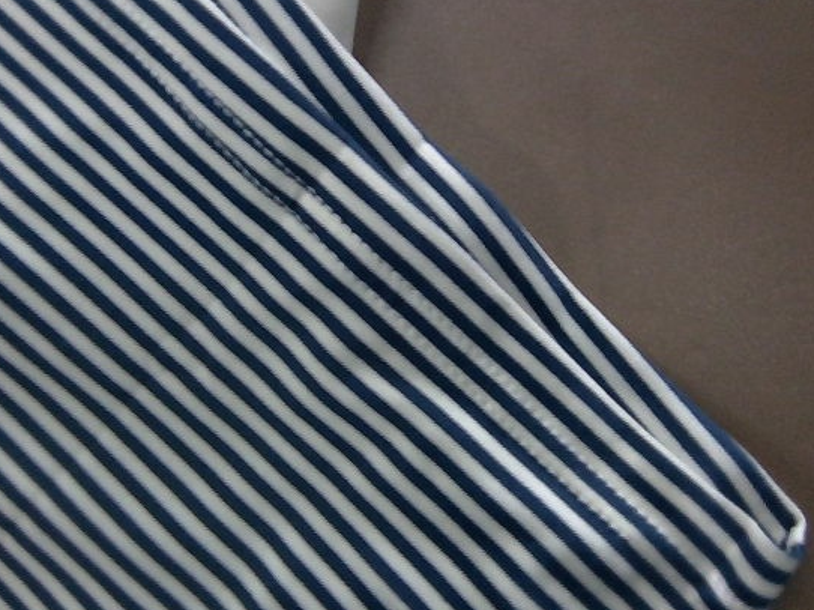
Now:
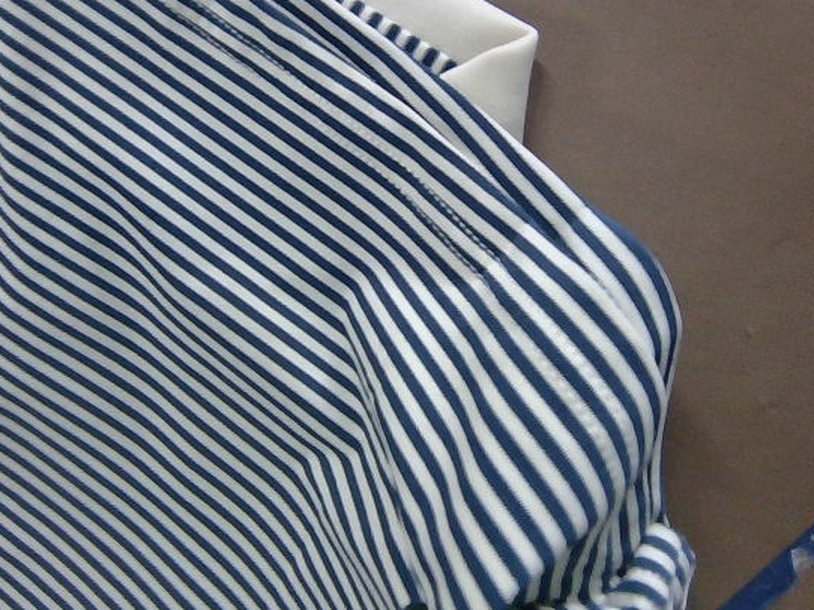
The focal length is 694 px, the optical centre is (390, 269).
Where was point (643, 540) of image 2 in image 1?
out of view
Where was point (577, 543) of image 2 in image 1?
out of view
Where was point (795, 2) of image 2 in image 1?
out of view
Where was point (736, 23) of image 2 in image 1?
out of view
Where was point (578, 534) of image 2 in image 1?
out of view
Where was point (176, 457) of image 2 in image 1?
out of view
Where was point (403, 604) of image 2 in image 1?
out of view
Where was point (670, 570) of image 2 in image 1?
out of view
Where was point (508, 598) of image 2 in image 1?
out of view
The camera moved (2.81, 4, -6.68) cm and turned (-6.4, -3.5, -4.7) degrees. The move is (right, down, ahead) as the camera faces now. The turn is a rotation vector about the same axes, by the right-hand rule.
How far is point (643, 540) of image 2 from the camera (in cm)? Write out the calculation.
Same point in image 1: out of view, so can't triangulate
Depth ≈ 17.7 cm
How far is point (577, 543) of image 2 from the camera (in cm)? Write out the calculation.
Same point in image 1: out of view, so can't triangulate
Depth ≈ 15.8 cm
